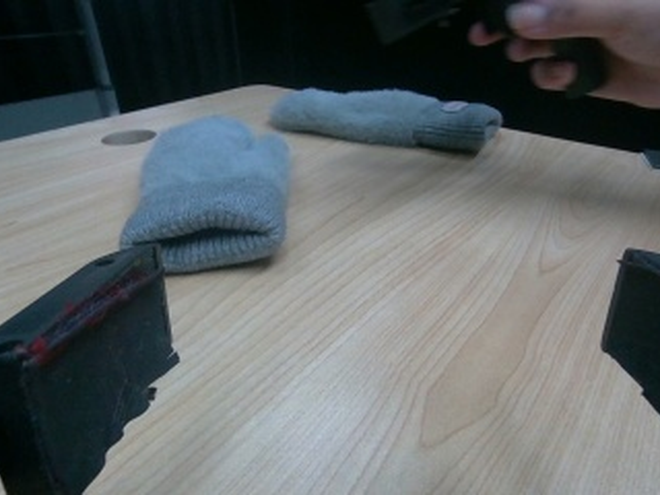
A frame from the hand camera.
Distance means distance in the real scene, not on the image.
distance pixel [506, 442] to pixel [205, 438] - 10.0 cm
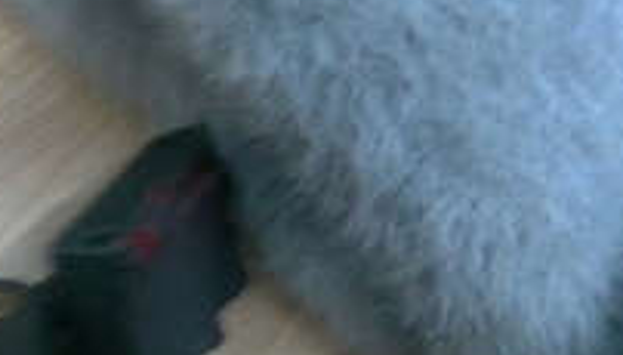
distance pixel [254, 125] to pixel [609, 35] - 4.4 cm
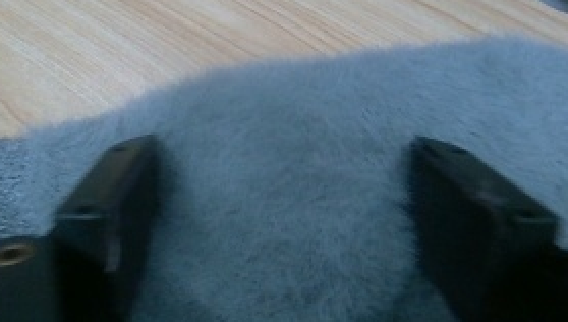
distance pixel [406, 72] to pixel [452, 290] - 5.6 cm
